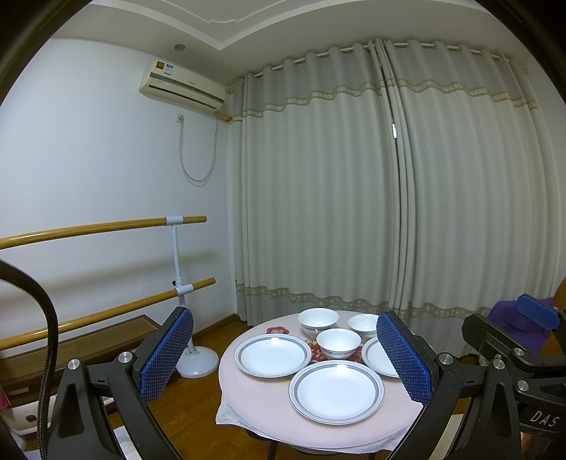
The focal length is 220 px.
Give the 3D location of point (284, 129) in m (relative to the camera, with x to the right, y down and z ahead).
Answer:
(0.016, -1.048, 1.768)

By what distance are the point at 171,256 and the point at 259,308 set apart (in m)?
1.032

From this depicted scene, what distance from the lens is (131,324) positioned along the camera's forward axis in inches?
46.81

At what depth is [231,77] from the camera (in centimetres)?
175.7

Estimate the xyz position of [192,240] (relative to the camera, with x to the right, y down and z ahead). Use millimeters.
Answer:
(-763, -54, 1743)

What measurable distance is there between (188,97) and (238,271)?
172.8 cm

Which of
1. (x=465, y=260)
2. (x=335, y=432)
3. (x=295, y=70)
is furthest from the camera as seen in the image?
(x=295, y=70)

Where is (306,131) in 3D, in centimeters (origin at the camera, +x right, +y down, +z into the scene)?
(20.2, -96.0, 165.5)

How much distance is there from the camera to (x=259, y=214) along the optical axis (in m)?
2.033

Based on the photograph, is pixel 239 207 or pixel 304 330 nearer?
pixel 304 330

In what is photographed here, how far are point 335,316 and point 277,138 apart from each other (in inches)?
63.80

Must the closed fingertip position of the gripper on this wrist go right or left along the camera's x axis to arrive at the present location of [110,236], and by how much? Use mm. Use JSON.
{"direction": "left", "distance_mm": 1168}

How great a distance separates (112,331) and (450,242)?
7.699 feet

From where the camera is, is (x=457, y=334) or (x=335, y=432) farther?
(x=457, y=334)

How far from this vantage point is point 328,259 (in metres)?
1.738

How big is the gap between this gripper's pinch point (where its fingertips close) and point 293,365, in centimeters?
55.3

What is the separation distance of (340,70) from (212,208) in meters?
1.667

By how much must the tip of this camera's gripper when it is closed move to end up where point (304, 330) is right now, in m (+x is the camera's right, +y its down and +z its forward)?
(0.080, 0.279, 0.646)

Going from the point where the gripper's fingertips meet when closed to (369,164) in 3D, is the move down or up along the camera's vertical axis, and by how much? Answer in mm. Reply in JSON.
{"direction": "up", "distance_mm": 625}

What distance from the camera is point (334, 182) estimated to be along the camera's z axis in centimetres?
159.8

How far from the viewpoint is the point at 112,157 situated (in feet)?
3.540

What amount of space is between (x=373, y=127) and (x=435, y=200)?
0.672 m

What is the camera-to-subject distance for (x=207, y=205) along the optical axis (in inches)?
72.85

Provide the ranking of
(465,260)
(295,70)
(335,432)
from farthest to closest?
1. (295,70)
2. (465,260)
3. (335,432)

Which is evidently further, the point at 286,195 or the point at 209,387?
the point at 286,195

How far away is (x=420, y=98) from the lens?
1080 millimetres

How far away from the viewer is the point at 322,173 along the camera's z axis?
5.343ft
